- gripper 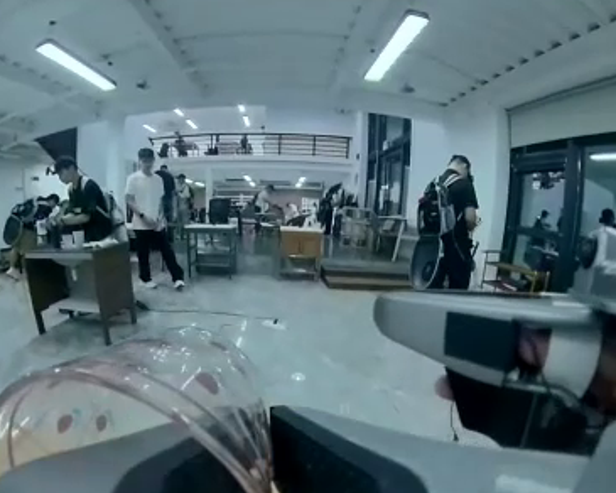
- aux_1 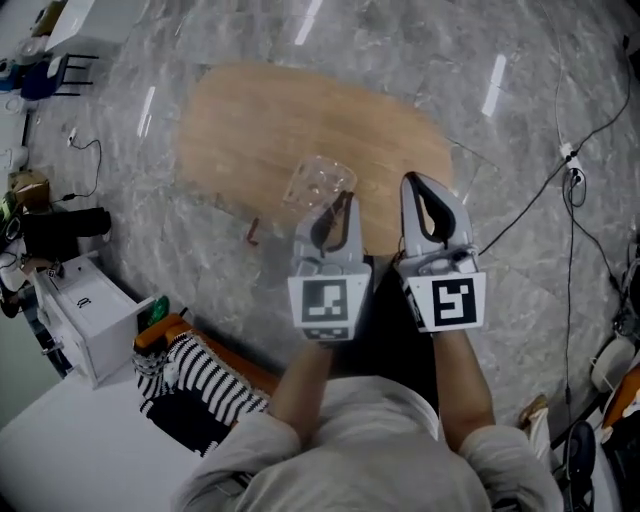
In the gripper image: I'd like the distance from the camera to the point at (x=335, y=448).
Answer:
0.07 m
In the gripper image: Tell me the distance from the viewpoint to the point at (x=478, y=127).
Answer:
3.04 m
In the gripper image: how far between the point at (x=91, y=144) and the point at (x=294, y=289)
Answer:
4.03 m
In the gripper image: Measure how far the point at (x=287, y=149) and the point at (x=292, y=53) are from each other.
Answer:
2.54 m
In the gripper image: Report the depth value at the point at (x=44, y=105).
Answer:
2.44 m
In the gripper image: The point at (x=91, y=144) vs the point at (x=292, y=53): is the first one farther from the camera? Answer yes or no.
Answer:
Yes
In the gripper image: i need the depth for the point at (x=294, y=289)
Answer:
3.12 m
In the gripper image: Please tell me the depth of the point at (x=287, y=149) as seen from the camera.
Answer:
5.11 m
